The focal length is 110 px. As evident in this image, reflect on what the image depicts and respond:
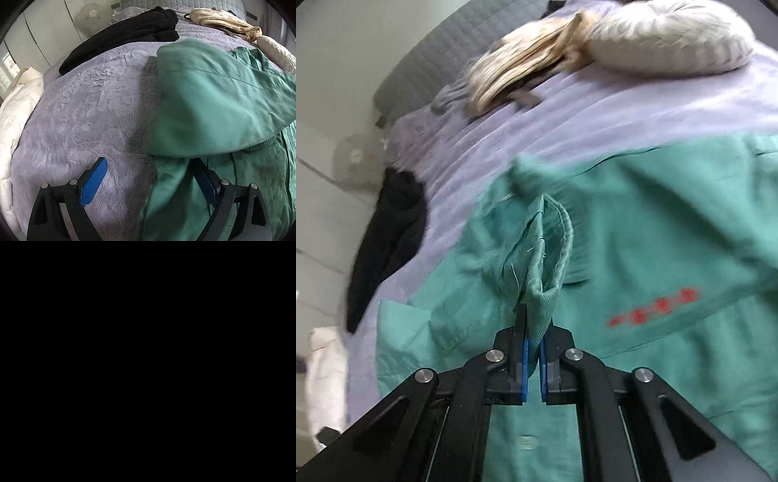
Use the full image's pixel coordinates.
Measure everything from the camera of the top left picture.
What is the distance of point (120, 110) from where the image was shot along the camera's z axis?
0.162 m

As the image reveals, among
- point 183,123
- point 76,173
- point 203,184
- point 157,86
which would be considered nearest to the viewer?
point 203,184

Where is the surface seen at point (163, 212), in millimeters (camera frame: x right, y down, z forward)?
(15, 86, 88)

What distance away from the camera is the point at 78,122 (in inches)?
6.56

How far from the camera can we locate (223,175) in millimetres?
94

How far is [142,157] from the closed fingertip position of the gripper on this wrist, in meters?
0.007

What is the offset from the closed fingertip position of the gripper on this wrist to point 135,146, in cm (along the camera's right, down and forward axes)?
(-1.6, -0.9, 0.8)

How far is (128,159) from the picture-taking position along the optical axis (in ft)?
0.434

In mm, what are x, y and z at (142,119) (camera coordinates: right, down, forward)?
(-8, -8, 153)

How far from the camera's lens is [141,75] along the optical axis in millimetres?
191

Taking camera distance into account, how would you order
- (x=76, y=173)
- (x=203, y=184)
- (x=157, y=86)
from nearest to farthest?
(x=203, y=184)
(x=76, y=173)
(x=157, y=86)

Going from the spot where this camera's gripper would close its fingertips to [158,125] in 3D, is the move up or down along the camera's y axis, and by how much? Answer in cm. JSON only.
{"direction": "up", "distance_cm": 3.5}

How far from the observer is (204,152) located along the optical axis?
9.1cm

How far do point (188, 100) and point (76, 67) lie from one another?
358 millimetres

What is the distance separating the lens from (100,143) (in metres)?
0.145

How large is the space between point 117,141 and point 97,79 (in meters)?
0.146

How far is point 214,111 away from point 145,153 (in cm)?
9.0

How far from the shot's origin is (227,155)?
0.103m

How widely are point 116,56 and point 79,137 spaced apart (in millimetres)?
202

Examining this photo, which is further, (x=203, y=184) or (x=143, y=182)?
(x=143, y=182)

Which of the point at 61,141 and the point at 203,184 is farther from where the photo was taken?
the point at 61,141

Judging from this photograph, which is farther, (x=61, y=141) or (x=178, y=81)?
(x=61, y=141)

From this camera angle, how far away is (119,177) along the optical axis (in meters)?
0.122

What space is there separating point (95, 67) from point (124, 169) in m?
0.247

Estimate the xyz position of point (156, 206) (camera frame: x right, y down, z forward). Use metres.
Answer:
(0.008, 0.080, 0.092)

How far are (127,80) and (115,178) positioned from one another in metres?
0.158

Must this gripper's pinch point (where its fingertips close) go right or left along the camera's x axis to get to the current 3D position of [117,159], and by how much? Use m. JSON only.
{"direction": "left", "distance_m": 0.038}
